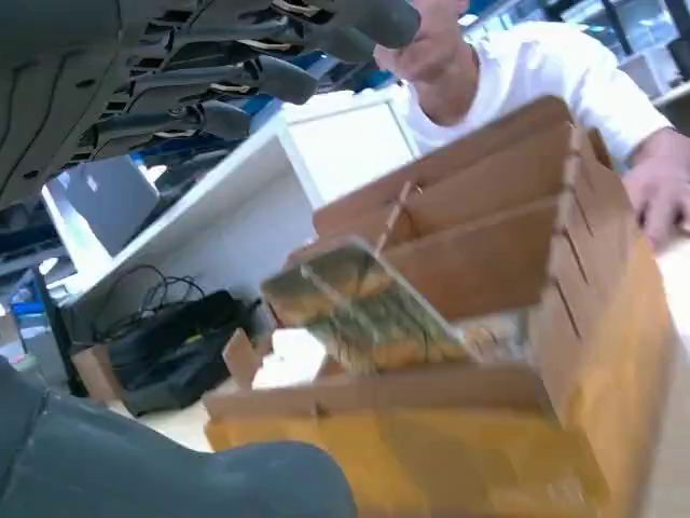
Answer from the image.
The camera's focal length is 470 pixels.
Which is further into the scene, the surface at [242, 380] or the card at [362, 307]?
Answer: The surface at [242, 380].
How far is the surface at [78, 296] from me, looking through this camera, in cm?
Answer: 80.7 centimeters.
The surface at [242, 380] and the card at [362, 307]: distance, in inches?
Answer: 5.7 inches.
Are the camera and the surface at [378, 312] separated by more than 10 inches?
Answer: No.
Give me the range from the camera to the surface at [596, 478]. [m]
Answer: 0.132 meters.
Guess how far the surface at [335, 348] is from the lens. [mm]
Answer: 168 millimeters.
